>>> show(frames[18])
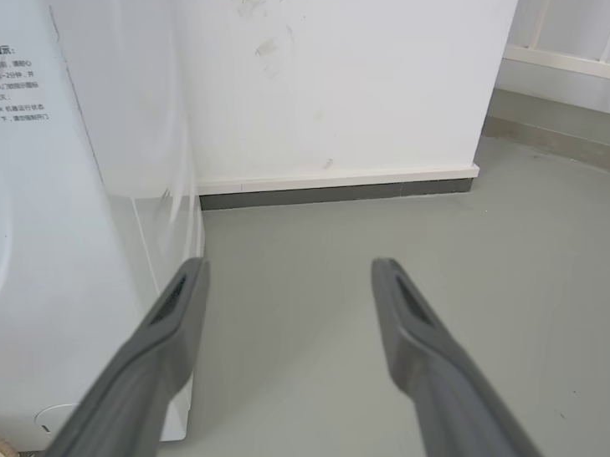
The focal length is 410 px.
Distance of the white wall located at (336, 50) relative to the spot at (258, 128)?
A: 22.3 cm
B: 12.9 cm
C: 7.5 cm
A

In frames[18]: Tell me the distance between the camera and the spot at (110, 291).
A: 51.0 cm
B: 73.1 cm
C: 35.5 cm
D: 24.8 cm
C

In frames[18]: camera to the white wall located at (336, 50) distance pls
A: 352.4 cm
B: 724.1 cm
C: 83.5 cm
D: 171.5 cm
C

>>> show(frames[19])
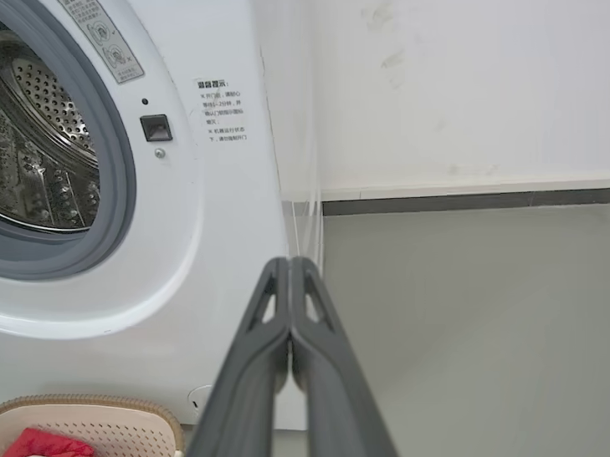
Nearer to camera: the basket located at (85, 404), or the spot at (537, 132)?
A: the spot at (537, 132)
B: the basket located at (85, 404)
B

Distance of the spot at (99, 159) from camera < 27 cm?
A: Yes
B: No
B

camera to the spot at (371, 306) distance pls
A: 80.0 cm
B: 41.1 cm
A

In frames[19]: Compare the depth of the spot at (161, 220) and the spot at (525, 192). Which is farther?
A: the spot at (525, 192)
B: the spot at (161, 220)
A

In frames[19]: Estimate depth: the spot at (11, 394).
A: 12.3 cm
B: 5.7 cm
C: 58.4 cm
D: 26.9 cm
C

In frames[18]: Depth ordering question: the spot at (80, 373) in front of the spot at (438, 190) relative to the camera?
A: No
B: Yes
B

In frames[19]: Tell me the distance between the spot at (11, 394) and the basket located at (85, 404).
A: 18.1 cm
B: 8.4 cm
A

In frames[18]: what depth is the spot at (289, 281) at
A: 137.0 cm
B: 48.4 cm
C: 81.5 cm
C

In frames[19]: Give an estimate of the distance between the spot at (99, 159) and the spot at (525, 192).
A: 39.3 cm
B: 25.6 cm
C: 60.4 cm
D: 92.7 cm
D

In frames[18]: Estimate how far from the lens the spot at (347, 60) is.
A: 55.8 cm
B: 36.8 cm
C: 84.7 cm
C

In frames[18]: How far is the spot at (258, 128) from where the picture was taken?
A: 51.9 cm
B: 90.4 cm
B

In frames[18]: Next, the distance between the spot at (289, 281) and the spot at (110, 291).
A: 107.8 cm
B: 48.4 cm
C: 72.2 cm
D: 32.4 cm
B

